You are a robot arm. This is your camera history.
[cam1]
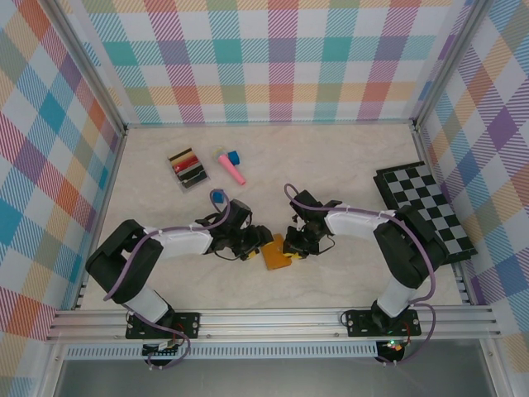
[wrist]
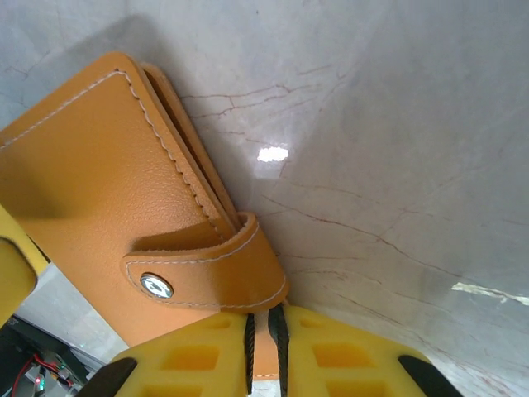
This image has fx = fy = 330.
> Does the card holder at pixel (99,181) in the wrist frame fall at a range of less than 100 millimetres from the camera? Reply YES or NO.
YES
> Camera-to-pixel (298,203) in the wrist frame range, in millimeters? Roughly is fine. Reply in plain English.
Pixel (298,203) in the wrist frame lies at roughly 74 millimetres from the camera.
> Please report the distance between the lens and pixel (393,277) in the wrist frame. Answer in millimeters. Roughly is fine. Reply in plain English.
The distance from the camera to pixel (393,277) in the wrist frame comes out to 74 millimetres.
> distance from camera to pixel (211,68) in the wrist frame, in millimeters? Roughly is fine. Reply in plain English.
Pixel (211,68) in the wrist frame has a depth from the camera of 65 millimetres.
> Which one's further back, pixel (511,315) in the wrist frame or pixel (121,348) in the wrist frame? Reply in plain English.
Measured from the camera, the farther of pixel (511,315) in the wrist frame and pixel (121,348) in the wrist frame is pixel (121,348) in the wrist frame.
